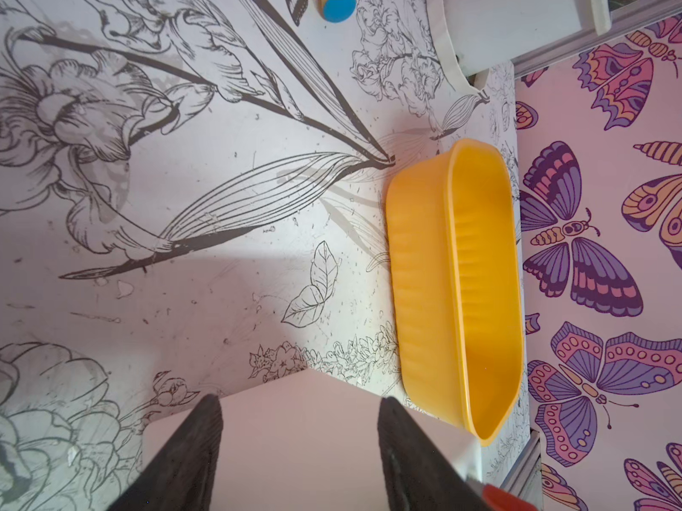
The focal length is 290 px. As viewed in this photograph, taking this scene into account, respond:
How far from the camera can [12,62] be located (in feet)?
0.309

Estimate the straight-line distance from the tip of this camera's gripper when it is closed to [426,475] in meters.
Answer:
0.042

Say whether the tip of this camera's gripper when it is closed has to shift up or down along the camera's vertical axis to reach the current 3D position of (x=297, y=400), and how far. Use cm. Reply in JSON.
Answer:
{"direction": "down", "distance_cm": 2.4}

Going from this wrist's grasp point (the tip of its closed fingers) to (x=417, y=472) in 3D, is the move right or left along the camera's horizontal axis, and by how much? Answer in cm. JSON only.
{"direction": "right", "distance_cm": 3.1}

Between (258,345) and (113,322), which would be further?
(258,345)

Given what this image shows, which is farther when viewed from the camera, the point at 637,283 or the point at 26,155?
the point at 637,283

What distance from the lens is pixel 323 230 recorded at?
8.63 inches

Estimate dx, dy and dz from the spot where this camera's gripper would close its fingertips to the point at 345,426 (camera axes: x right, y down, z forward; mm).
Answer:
(15, 23, 36)

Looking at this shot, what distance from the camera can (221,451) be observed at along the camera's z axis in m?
0.108

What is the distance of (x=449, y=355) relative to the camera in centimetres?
24.1

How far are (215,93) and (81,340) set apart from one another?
5.41 inches

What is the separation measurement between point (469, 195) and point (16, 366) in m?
0.395

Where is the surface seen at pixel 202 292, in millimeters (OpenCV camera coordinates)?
(-77, 19, 149)

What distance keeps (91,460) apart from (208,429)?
86mm

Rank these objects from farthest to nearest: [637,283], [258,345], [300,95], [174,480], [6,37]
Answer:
[637,283] > [300,95] > [258,345] > [6,37] > [174,480]

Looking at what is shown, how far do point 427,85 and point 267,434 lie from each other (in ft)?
1.242

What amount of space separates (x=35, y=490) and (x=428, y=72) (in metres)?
0.451

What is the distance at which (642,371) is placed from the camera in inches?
22.95

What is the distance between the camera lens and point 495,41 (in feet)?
1.181

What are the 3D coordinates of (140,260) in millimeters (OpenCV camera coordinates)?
(-97, 2, 127)

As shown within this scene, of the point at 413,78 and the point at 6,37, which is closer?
the point at 6,37

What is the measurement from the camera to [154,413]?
0.425 feet

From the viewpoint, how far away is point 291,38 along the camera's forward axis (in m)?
0.202

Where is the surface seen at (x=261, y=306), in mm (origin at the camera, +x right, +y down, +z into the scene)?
(-51, 30, 177)

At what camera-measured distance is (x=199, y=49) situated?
15.1cm

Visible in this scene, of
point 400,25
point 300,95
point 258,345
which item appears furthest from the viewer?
point 400,25

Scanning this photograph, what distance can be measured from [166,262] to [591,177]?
0.760 metres
